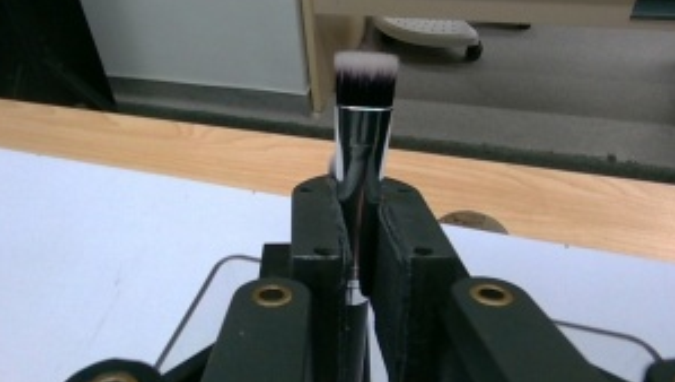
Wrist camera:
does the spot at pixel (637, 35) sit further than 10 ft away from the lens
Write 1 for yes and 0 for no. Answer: 0
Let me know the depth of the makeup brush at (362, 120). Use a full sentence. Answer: The estimated depth of the makeup brush at (362, 120) from the camera is 0.3 ft.
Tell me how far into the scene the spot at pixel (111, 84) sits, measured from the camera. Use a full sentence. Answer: From the viewpoint of this photo, the spot at pixel (111, 84) is 5.6 ft away.
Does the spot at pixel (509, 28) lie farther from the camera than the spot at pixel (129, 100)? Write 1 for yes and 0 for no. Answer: 1
